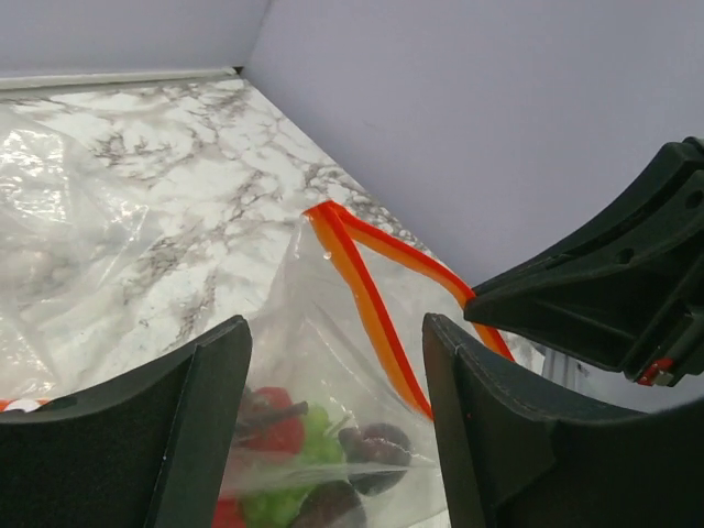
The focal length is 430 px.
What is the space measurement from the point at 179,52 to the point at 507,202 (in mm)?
556

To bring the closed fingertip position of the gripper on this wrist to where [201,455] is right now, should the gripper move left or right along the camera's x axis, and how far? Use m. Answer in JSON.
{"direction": "left", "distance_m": 0.029}

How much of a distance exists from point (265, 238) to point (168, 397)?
17.83 inches

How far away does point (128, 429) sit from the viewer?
6.9cm

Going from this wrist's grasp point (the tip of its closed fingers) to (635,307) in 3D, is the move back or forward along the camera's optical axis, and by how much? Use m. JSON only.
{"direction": "forward", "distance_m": 0.051}

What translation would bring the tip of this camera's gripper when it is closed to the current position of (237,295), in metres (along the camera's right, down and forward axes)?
(-0.117, 0.008, 0.300)

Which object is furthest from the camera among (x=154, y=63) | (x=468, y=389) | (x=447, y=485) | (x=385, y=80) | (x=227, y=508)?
(x=385, y=80)

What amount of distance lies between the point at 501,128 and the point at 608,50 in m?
0.16

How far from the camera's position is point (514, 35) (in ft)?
1.93

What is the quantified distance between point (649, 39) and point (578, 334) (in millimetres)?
507

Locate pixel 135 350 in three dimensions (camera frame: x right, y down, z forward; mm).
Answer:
(-182, 67, 355)

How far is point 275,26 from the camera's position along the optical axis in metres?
0.74

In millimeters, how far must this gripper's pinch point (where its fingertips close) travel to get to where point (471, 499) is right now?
73

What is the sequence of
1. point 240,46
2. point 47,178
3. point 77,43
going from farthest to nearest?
point 240,46
point 77,43
point 47,178

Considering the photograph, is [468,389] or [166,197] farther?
[166,197]

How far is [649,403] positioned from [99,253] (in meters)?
0.83

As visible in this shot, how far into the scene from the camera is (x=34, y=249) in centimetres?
36.0

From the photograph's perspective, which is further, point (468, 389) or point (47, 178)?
point (47, 178)

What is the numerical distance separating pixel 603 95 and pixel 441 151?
0.23 m

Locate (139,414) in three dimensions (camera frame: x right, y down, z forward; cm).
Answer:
(-3.7, 2.4, 7.2)

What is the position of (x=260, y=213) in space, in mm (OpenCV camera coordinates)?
(-122, -71, 550)

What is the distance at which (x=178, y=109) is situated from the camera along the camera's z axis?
1.948 feet

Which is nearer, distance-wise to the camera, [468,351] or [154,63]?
[468,351]

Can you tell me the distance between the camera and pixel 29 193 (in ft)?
1.28

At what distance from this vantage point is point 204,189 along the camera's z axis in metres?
0.52

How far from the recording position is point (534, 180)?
2.145 feet

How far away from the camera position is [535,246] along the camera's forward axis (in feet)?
2.28
